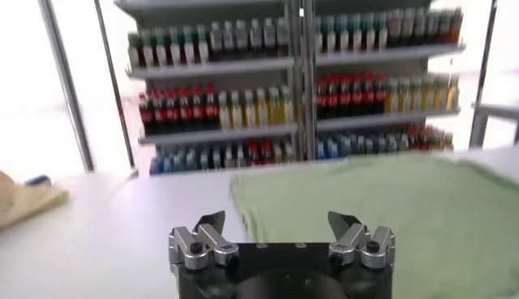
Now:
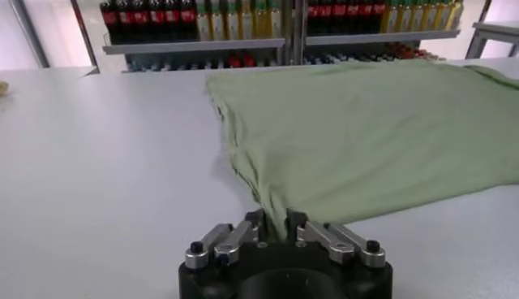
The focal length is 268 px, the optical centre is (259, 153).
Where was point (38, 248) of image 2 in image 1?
out of view
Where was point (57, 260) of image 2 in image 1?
out of view
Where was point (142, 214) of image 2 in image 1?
out of view
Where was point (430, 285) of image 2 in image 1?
out of view
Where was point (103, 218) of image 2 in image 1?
out of view
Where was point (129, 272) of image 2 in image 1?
out of view
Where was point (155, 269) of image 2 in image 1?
out of view
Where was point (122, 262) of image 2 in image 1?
out of view
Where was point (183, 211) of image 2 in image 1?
out of view
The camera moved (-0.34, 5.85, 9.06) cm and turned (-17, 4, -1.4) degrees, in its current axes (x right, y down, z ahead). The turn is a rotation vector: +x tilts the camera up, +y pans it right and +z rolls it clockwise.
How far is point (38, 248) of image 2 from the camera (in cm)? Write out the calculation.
Match in image 1: out of view, so can't triangulate
Estimated depth ≈ 21.1 cm
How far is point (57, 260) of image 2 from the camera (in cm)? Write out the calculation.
Match in image 1: out of view, so can't triangulate
Estimated depth ≈ 20.3 cm
